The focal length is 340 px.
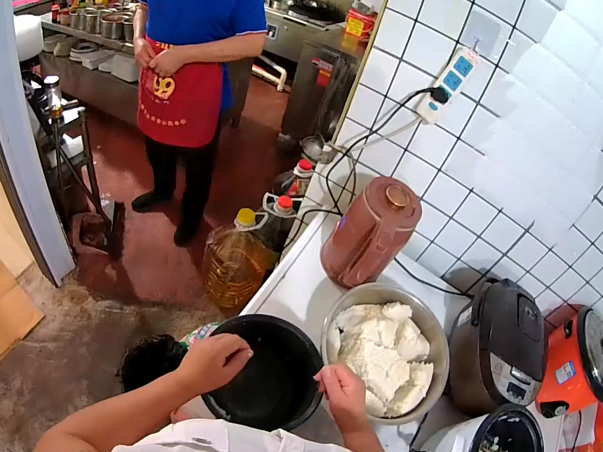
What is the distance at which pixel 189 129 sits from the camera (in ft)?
4.065

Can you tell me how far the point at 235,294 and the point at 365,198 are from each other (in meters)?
0.940

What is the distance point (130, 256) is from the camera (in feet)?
4.919

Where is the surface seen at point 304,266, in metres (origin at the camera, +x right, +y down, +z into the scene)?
(0.008, 0.092, 0.779)

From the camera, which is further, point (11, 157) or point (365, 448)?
point (11, 157)

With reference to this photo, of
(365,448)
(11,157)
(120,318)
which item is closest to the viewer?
(365,448)

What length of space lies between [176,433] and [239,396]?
30.2cm

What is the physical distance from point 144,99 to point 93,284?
33.98 inches

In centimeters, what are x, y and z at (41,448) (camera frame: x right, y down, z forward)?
(-28.7, 27.2, 24.4)

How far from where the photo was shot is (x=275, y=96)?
2.638 meters

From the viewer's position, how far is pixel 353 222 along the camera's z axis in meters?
0.686

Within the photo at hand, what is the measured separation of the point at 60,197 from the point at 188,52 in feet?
2.973

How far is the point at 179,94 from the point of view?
1.119 metres

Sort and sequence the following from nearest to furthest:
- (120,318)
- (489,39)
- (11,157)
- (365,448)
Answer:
(365,448), (489,39), (11,157), (120,318)

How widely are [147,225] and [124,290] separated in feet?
1.373

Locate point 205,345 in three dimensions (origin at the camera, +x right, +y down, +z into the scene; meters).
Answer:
(-0.128, 0.166, 0.436)

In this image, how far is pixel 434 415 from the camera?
62.5 centimetres

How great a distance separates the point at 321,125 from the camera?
2.061 m

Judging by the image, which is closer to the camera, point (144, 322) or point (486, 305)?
point (486, 305)

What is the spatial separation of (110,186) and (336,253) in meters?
1.549

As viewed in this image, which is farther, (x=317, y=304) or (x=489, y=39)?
(x=317, y=304)

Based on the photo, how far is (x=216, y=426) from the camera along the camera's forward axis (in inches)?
11.53

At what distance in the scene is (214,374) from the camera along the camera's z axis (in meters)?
0.428
